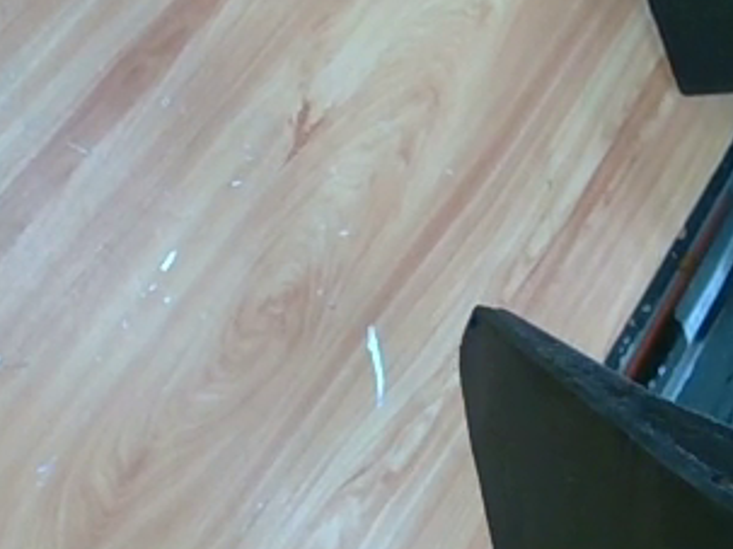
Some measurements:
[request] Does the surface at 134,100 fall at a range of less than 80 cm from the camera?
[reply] yes
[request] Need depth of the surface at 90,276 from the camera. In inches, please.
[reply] 13.1 in
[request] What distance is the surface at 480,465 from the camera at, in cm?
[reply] 14.8 cm
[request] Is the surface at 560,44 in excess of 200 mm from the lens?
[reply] yes
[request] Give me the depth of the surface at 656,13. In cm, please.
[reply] 52.7 cm
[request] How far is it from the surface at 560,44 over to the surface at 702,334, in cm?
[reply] 18.1 cm
